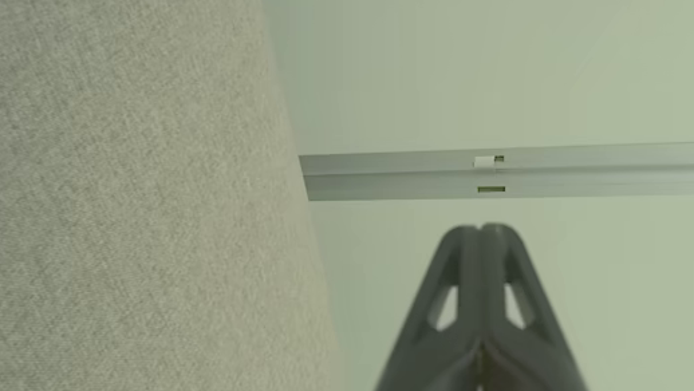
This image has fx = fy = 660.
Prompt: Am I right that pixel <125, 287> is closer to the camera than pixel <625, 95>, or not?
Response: yep

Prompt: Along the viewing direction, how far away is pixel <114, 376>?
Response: 0.246 m.

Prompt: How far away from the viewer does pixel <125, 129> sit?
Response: Pixel <125, 129> sits about 0.260 m away.

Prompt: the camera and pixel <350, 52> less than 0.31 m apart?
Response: nope

